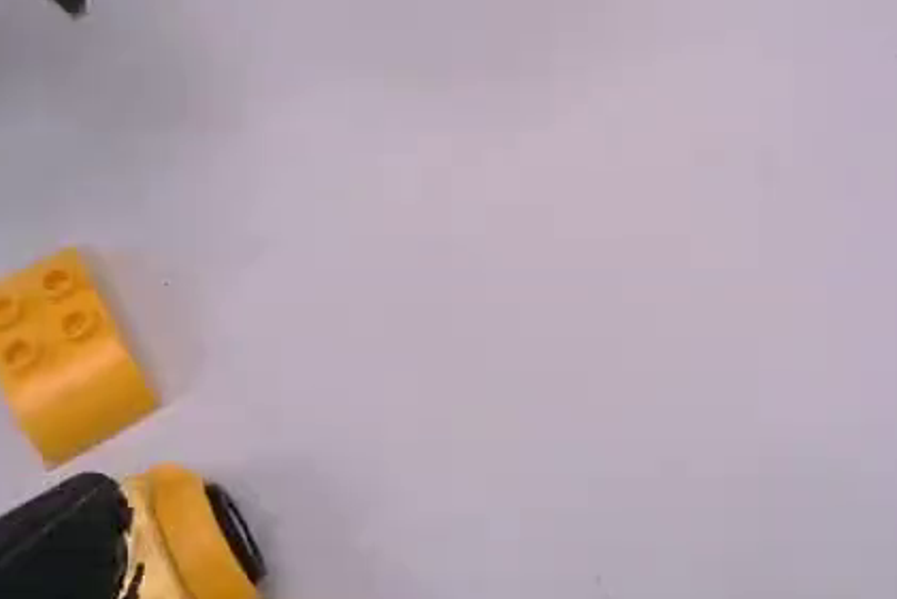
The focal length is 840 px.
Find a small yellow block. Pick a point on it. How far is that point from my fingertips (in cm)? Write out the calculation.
Where the fingertips would meet: at (528, 517), depth ≈ 9.5 cm
Small yellow block: at (73, 382), depth ≈ 22.4 cm
Forward = object depth - fingertip depth = 22.4 - 9.5 = 12.9 cm
Right of the fingertips ≈ -12.2 cm
Down from the fingertips ≈ 1.2 cm
Total distance = √(forward² + right² + down²) = √(12.9² + (-12.2)² + 1.2²) = 17.8 cm
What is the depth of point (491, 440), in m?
0.24
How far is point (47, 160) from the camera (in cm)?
29.2
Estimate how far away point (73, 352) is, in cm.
22.6
